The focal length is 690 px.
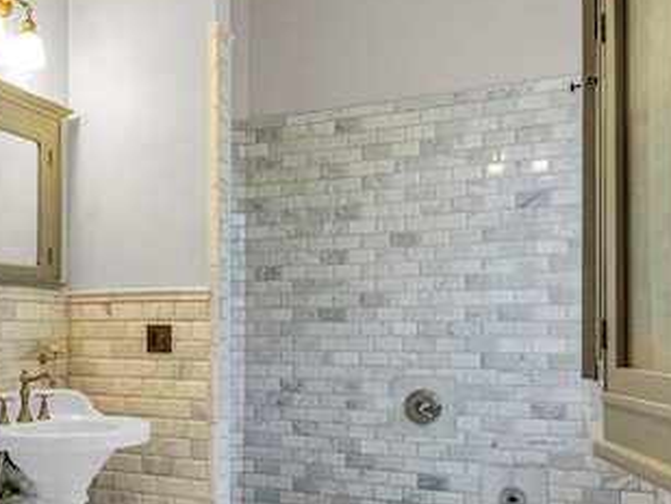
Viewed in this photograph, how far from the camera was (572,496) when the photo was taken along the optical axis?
135 inches

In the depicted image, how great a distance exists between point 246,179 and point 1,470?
2.29 metres

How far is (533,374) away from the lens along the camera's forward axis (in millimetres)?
3576

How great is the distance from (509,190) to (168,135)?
1759mm

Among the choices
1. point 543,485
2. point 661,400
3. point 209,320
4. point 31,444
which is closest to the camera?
point 661,400

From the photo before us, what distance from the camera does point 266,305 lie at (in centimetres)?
408

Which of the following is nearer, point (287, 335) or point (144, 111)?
point (144, 111)

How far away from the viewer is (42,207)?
289 cm

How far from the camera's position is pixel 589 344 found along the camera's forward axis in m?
1.48

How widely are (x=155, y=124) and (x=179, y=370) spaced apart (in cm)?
105

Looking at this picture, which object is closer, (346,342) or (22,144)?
(22,144)

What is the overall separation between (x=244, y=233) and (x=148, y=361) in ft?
4.83

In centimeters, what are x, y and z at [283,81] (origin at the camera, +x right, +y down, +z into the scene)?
(-33, -98, 423)

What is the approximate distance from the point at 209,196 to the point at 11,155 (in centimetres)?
82

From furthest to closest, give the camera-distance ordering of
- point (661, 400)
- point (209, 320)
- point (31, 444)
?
point (209, 320)
point (31, 444)
point (661, 400)

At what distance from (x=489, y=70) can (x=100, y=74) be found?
6.45ft

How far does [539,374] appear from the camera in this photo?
357 centimetres

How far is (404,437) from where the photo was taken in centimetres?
372

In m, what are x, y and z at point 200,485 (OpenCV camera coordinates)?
(-0.56, 0.96, 2.70)

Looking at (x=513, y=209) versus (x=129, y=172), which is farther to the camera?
(x=513, y=209)

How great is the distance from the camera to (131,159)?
9.85ft

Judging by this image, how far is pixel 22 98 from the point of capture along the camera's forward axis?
2797 mm

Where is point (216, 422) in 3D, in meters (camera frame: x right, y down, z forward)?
(-0.50, 0.70, 2.75)
